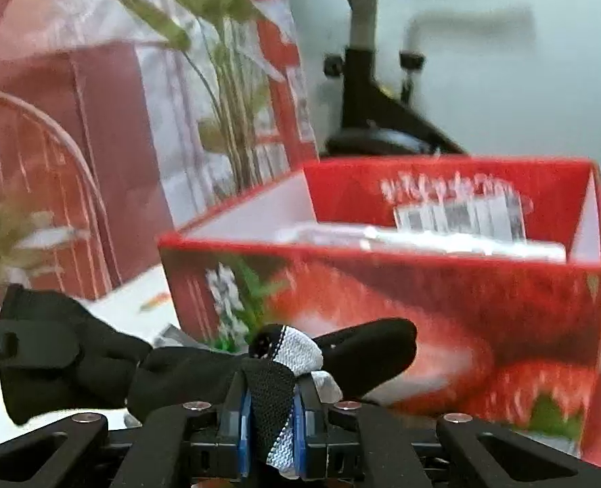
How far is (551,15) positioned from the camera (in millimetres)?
966

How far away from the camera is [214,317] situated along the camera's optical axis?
35.9 cm

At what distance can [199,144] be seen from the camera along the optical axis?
735mm

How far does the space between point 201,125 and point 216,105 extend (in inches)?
1.83

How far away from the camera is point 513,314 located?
0.24 metres

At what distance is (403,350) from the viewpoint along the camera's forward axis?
0.562 ft

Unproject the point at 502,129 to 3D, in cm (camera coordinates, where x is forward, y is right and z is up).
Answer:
(112.5, 48.5, 27.5)

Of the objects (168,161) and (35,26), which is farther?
(168,161)

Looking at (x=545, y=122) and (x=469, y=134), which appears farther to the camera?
(x=469, y=134)

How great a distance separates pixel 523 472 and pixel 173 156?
0.68 m

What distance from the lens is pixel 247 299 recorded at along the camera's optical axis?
334mm

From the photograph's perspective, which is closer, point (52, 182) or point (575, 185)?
point (575, 185)

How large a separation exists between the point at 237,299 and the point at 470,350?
15.7cm

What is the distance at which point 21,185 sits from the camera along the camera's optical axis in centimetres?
49.8

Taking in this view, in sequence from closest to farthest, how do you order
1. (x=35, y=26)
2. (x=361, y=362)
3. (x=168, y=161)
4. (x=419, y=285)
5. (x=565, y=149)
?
(x=361, y=362), (x=419, y=285), (x=35, y=26), (x=168, y=161), (x=565, y=149)

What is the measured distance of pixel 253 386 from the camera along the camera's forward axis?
137 millimetres

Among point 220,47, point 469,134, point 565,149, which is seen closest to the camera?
point 220,47

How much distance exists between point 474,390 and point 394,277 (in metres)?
0.08

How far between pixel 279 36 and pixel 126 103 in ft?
1.23

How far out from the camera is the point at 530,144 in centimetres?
109.9

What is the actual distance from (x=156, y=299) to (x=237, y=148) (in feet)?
1.05

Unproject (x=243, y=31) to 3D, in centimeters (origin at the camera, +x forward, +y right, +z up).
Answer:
(79.0, -9.2, 35.6)

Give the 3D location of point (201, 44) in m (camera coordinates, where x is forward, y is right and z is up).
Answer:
(0.717, -0.147, 0.305)
